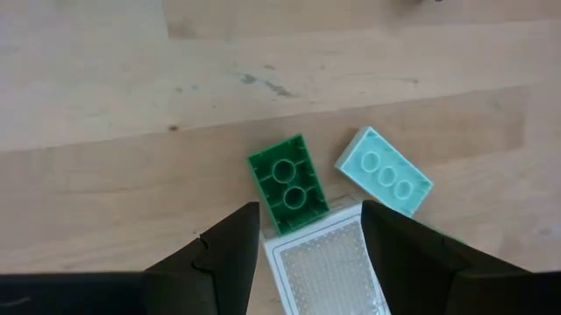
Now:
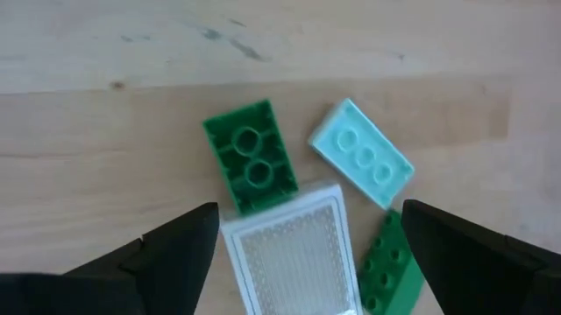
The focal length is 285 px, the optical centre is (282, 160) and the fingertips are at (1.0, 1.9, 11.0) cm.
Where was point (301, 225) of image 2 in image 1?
[333, 240]
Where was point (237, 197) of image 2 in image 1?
[277, 218]
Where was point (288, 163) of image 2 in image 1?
[319, 187]
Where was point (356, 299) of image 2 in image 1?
[383, 304]
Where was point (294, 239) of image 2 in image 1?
[326, 252]
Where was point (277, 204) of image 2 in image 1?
[310, 222]
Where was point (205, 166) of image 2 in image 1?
[246, 192]
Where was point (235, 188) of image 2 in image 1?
[274, 210]
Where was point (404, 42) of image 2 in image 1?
[417, 67]
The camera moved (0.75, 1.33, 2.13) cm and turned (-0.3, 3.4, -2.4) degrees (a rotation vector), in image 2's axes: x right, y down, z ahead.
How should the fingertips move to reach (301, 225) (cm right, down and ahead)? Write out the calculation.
Same point in image 1: (333, 240)
Lens distortion: small, but the shift is too small to rely on once the turn is undone
Depth by eye ≈ 14.9 cm
Right of the camera = (x − centre x) × depth / focal length = (301 − 282) × 14.9 / 285 = 1.0 cm
Down from the camera = (y − centre y) × depth / focal length = (225 − 160) × 14.9 / 285 = 3.4 cm
From the fingertips = (right, down, depth) − fingertips = (1.0, 3.4, 14.9) − (1.0, 1.9, 11.0) = (0.0, 1.5, 3.9) cm
Between the fingers? no
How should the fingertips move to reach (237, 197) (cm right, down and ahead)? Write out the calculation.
Same point in image 1: (277, 218)
Lens distortion: small
Without the rotation = (277, 218) rotated by (0.3, -3.4, 2.4) degrees = (258, 216)
Shift in x = 258 − 237 = 21 px
Pixels from centre = 258 − 282 = -24 px
Depth = (focal length × move right − pixels from centre × move ahead) / shift = (285 × 0.75 − (-24) × 2.13) / 21 = (213.75 − (-51.12)) / 21 = 264.87 / 21 = 12.6 cm
Right of the camera = (x − centre x) × depth / focal length = (237 − 282) × 12.6 / 285 = -2.0 cm
Down from the camera = (y − centre y) × depth / focal length = (197 − 160) × 12.6 / 285 = 1.6 cm
From the fingertips = (right, down, depth) − fingertips = (-2.0, 1.6, 12.6) − (1.0, 1.9, 11.0) = (-3.0, -0.3, 1.6) cm
Between the fingers? no
